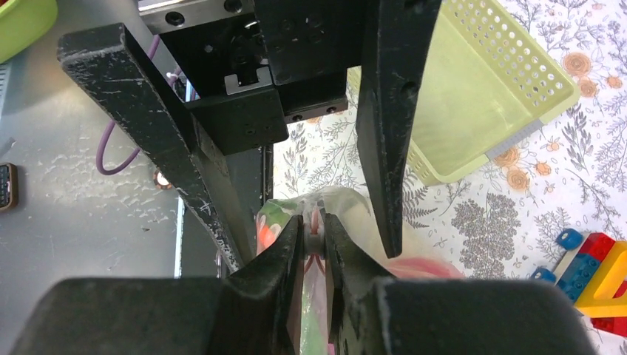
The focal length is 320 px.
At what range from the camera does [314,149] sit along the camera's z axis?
0.484m

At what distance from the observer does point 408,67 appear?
0.381ft

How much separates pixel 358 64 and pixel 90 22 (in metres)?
0.656

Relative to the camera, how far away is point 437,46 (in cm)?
50.0

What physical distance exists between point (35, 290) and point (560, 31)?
893 mm

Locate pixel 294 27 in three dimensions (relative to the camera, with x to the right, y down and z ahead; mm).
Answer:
(-8, -55, 114)

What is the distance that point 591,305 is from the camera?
341mm

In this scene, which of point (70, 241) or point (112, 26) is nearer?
point (112, 26)

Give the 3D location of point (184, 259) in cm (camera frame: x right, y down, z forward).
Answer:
(-19.2, 11.3, 46.2)

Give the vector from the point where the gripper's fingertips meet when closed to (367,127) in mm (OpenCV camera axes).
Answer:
(23, -42, -8)

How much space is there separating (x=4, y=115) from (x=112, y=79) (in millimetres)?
662

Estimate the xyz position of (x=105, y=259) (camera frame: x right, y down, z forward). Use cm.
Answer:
(-31.7, 11.7, 47.5)

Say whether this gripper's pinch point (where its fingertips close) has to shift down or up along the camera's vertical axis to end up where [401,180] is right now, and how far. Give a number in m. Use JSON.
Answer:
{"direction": "up", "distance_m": 0.018}

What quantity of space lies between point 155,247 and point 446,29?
1.842 feet

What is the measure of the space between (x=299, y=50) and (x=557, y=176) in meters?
0.468

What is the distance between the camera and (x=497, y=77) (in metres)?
0.477

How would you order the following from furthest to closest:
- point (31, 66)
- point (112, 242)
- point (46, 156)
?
point (31, 66)
point (46, 156)
point (112, 242)

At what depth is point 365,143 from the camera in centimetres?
15.4

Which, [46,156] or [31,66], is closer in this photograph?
[46,156]

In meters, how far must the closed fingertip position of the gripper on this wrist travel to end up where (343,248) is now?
0.051

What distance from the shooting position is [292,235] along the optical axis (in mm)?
112

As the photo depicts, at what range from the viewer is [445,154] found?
0.461 m

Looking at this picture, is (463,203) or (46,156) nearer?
(463,203)

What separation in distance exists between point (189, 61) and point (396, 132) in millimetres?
93

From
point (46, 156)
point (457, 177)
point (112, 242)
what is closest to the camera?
point (457, 177)

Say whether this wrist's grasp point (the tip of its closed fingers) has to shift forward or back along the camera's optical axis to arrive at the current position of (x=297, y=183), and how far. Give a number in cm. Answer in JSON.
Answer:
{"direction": "forward", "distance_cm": 32.5}

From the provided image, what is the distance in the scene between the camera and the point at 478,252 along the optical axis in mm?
429
